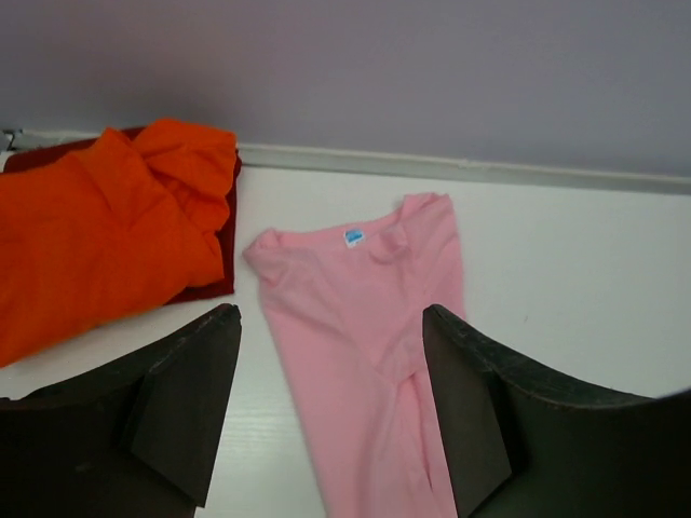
Prompt: I need to know which is nearer the camera, the surface at (59, 131) or the surface at (536, 371).
Response: The surface at (536, 371).

Prompt: From where the camera is, is the surface at (215, 178) the more distant one compared to the surface at (226, 488)?
Response: Yes.

Prompt: The surface at (406, 191) is how far from the camera?
Response: Around 21.6 inches.

